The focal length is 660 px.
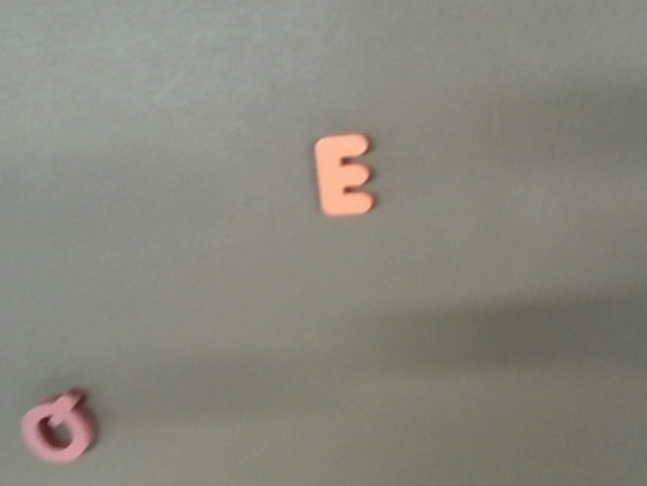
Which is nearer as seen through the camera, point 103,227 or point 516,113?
point 516,113

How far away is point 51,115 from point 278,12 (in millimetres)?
107

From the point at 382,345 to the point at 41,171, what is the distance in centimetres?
16.8

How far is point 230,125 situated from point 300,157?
3.2cm

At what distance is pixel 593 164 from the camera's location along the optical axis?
0.260 meters

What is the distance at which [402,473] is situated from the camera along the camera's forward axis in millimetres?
307

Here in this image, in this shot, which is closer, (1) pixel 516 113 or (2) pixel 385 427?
(1) pixel 516 113

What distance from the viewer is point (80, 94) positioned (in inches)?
11.35

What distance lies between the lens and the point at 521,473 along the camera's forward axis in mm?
297

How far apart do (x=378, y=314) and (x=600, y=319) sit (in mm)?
96

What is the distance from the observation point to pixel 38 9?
28.3cm

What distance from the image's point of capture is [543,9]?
0.822 feet

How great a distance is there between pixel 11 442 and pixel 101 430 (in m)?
0.049

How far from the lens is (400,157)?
10.73 inches

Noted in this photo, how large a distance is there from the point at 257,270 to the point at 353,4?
0.117 m

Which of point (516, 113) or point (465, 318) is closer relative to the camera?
point (516, 113)

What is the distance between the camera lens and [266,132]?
279 mm

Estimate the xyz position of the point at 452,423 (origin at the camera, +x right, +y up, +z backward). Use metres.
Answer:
(0.059, -0.083, -0.297)

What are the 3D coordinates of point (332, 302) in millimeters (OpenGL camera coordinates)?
(5, -27, -292)

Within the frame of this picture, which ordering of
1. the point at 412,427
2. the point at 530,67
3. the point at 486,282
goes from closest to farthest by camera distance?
1. the point at 530,67
2. the point at 486,282
3. the point at 412,427

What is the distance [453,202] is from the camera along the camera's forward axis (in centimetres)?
27.3

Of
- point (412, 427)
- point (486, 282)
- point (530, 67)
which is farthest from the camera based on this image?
point (412, 427)

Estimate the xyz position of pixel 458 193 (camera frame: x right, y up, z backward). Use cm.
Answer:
(5.6, 2.0, -27.2)
